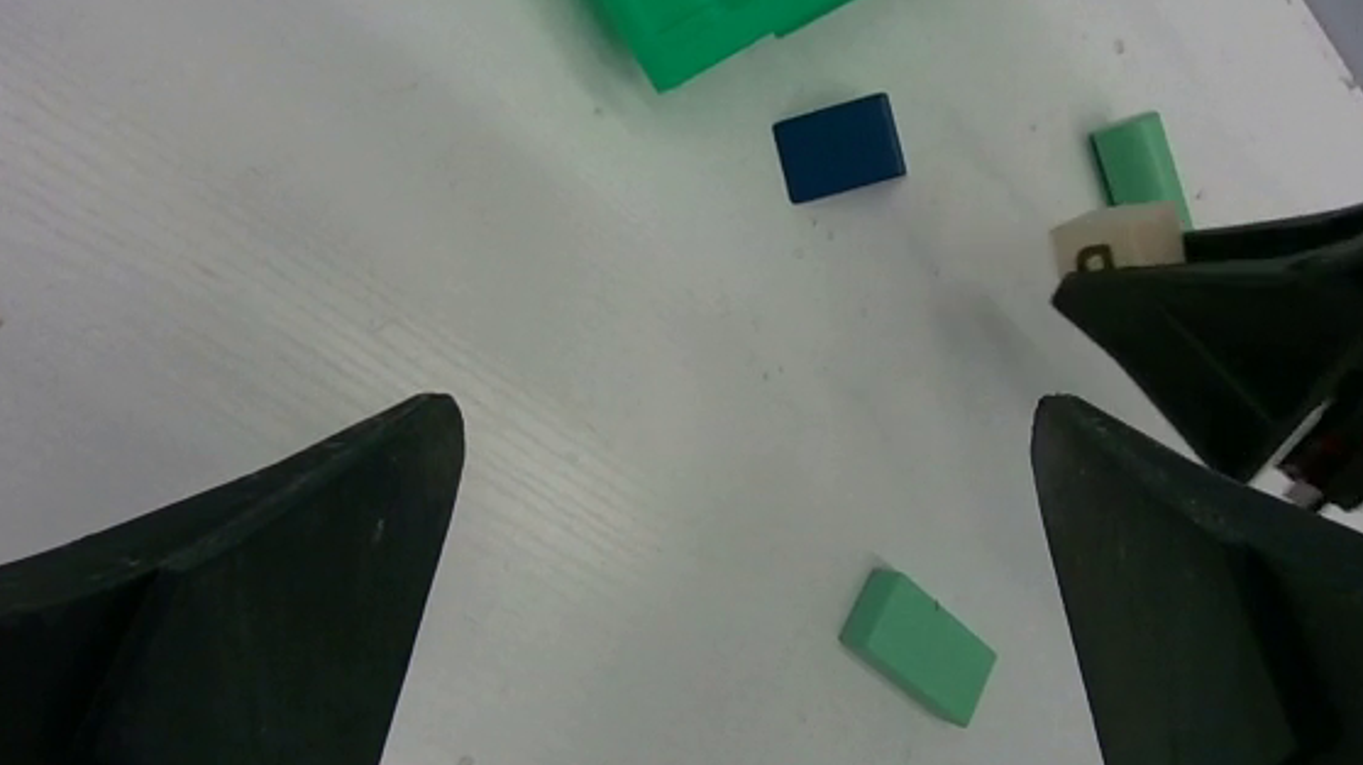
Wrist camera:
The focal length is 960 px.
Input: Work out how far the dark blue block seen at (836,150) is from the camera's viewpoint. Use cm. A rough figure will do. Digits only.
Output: 33
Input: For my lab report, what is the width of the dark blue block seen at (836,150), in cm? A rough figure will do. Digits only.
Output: 3
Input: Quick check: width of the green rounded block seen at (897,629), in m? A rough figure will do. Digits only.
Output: 0.03
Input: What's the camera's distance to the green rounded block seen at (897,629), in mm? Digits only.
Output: 322
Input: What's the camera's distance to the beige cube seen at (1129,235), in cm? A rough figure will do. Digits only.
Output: 31
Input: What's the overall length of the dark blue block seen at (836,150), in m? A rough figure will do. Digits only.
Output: 0.04
